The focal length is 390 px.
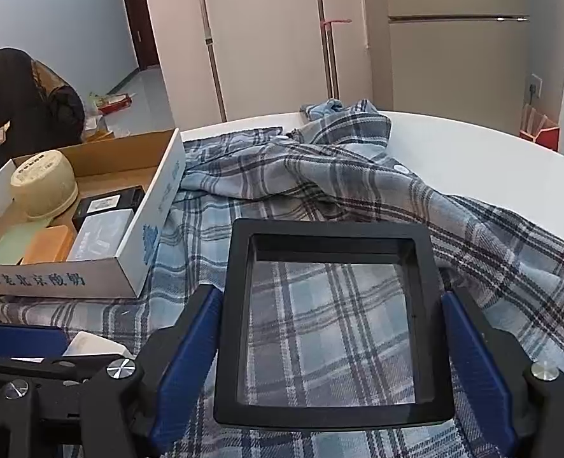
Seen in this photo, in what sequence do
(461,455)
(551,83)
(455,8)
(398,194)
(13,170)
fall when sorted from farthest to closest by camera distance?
(551,83) > (455,8) > (13,170) > (398,194) > (461,455)

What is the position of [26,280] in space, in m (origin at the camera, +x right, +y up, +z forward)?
(-0.196, -0.044, 0.251)

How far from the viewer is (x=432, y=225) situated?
21.5 centimetres

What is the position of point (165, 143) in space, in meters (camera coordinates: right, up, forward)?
(-0.118, 0.083, 0.375)

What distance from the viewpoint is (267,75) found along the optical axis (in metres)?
1.621

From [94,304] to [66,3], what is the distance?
3.447m

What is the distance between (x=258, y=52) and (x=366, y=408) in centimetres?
167.3

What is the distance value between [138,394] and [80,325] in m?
0.195

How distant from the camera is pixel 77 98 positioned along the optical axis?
1360mm

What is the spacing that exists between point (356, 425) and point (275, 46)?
166.9 centimetres

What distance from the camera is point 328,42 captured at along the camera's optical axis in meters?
1.323

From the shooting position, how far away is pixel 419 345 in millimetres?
109

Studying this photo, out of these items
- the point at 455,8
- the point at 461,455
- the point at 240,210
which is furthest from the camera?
the point at 455,8

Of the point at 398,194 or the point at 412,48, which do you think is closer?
the point at 398,194

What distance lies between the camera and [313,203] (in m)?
0.305

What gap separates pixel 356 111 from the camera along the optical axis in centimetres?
34.8

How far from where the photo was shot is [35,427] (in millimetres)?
61

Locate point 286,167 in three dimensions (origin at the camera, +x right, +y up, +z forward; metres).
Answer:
(0.003, 0.046, 0.292)

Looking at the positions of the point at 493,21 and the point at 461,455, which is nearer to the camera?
the point at 461,455

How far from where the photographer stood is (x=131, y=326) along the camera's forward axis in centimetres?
23.3

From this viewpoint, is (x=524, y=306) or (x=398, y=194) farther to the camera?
(x=398, y=194)

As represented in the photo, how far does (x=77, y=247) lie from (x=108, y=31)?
3999 millimetres

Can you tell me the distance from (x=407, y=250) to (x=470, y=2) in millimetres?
1245
